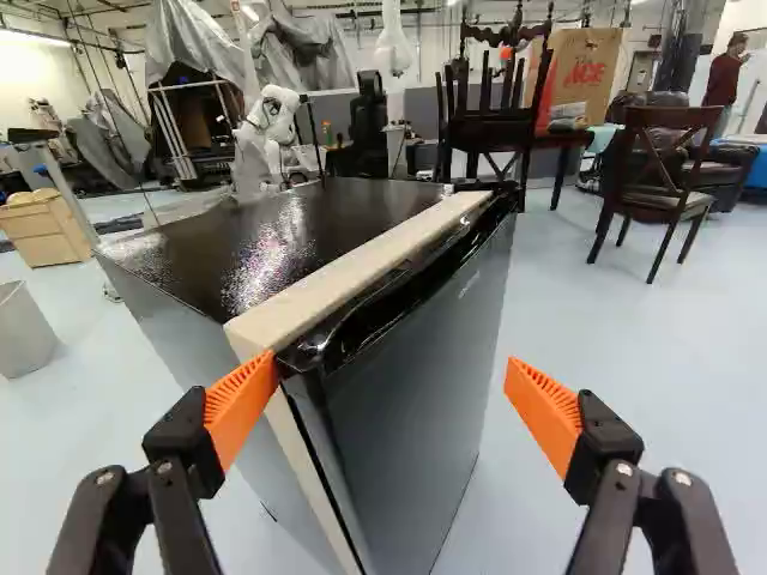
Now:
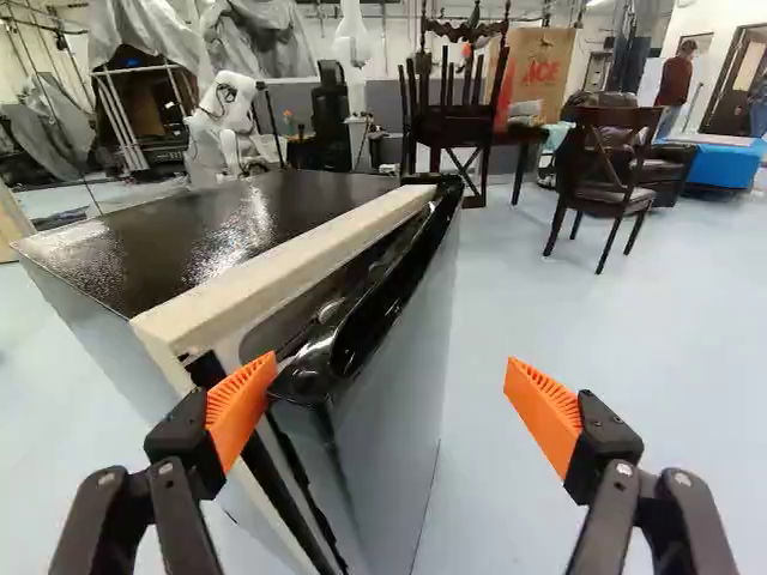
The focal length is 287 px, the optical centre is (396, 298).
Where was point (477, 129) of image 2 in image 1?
[517, 134]
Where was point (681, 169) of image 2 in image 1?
[738, 172]
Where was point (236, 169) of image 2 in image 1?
[279, 178]
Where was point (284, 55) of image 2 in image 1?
[324, 68]
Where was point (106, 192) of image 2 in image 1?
[159, 199]
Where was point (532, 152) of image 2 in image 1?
[573, 155]
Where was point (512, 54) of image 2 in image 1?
[555, 56]
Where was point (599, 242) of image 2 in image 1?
[650, 249]
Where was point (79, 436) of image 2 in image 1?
[133, 426]
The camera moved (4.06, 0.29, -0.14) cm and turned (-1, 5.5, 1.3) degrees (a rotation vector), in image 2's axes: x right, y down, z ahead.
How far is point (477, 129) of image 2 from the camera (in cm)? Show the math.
Same point in image 1: (517, 134)
Lens distortion: small
With the camera's turn undone = (517, 134) rotated by (1, -5.5, -1.3) degrees = (483, 131)
Disparity in x = 483 - 477 = 6 px, too small to triangulate
Depth by eye ≈ 188.8 cm
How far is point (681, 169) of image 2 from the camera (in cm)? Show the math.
Same point in image 1: (738, 172)
Lens distortion: too large to triangulate
Depth by eye ≈ 246.4 cm
